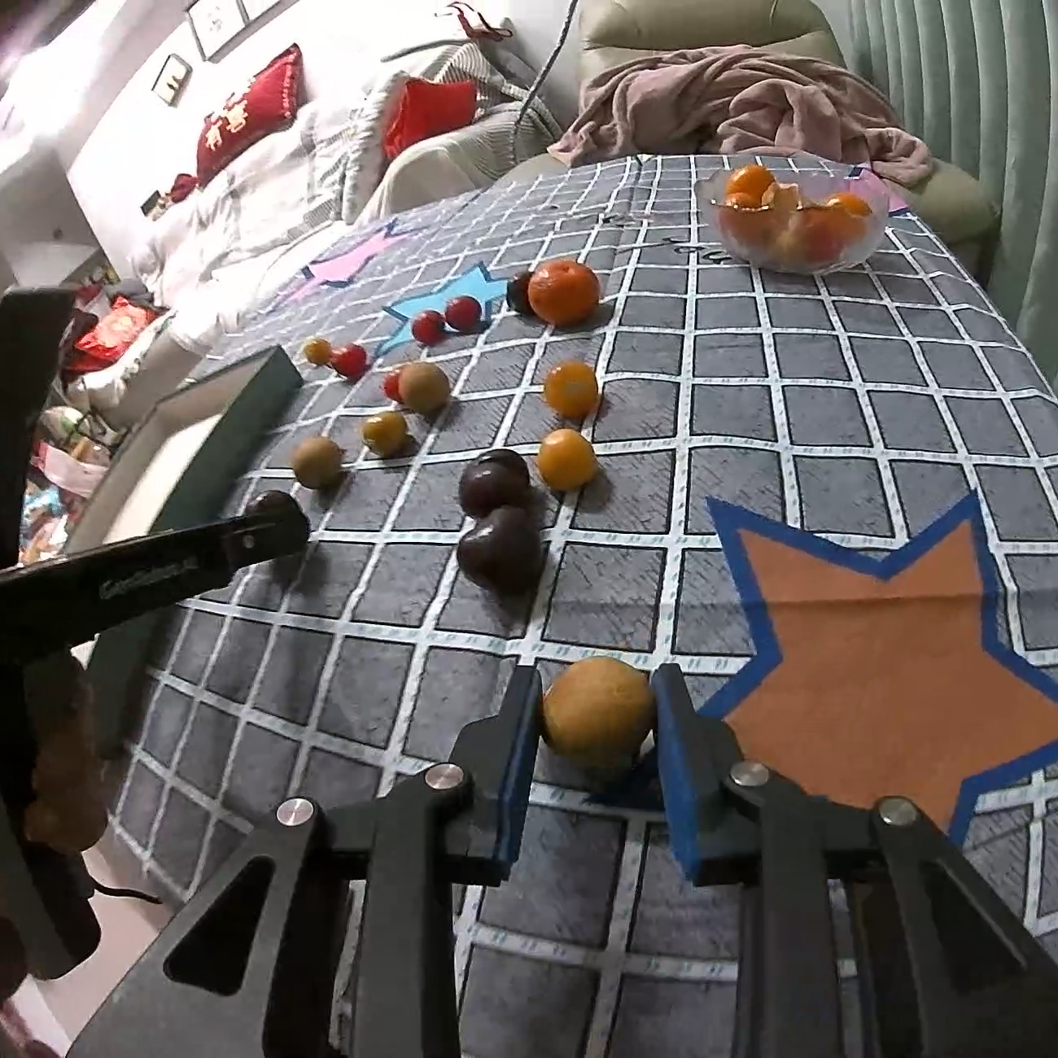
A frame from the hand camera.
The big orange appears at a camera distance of 24cm.
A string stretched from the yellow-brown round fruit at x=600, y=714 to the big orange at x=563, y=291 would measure 22cm.
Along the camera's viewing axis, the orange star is 13cm out.
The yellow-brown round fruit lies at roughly 10cm from the camera.
